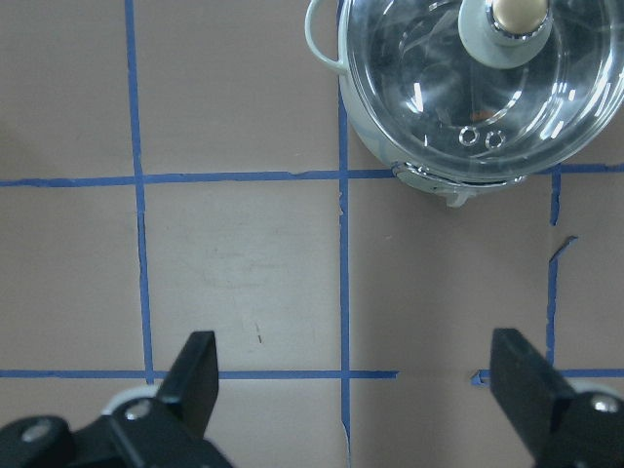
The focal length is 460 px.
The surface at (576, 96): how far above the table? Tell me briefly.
It's 10.7 cm up.
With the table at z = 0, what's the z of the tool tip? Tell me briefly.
The drop is 37.3 cm.
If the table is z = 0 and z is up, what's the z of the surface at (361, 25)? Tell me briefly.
It's 12.8 cm up.
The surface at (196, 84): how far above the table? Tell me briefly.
Its height is 0.0 cm.
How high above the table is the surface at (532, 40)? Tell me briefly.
Its height is 18.5 cm.
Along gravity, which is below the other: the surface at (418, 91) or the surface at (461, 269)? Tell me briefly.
The surface at (461, 269) is lower.
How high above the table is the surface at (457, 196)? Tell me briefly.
It's 9.8 cm up.
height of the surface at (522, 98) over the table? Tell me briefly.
It's 6.0 cm up.
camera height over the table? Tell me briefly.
The camera is at 52.8 cm.
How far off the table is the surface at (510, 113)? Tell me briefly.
Its height is 5.6 cm.
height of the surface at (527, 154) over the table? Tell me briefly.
It's 12.7 cm up.
